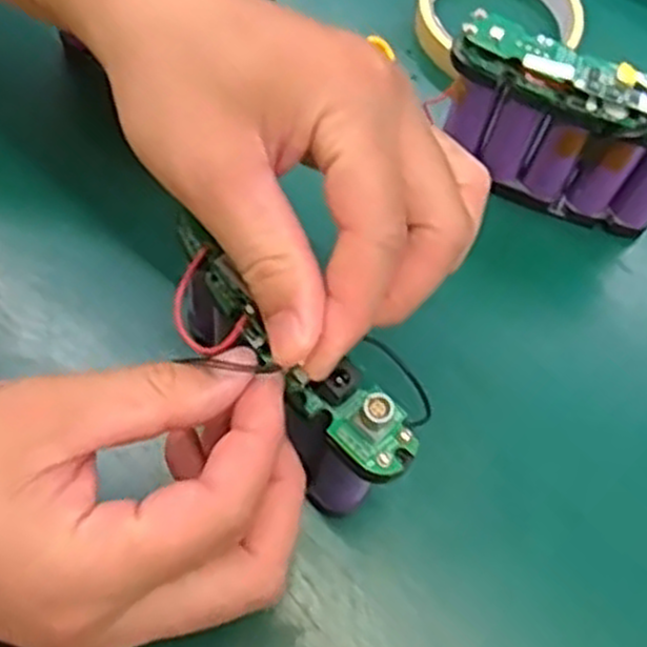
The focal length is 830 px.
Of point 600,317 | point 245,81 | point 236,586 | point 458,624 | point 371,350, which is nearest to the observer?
point 245,81

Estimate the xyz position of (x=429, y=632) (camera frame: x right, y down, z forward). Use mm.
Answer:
(40, 114, 328)

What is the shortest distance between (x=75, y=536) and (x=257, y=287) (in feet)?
0.266

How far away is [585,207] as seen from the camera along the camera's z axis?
0.386 metres

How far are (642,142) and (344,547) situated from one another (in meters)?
0.201

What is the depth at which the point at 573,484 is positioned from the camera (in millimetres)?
344

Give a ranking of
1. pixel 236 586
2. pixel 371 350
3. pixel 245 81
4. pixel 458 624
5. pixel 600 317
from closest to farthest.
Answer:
pixel 245 81
pixel 236 586
pixel 371 350
pixel 458 624
pixel 600 317

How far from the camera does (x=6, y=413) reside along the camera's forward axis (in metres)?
0.242

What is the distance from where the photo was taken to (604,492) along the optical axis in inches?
13.50

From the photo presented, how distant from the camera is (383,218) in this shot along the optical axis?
0.768 feet

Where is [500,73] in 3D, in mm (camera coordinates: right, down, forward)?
(73, -104, 331)

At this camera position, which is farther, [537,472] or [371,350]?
[537,472]

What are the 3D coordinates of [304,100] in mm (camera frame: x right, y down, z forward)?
(-5, -63, 228)

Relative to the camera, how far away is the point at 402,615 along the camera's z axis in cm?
33.1

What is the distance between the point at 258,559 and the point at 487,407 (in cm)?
14.0

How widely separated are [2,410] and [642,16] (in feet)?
1.308

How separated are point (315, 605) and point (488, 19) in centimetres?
24.0

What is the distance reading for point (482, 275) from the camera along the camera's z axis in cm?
38.9

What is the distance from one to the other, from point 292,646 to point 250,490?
0.353ft

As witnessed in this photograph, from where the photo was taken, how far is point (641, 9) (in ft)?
1.493

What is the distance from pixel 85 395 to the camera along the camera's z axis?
9.75 inches

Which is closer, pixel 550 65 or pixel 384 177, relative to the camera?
pixel 384 177

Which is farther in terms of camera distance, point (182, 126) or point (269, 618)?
point (269, 618)
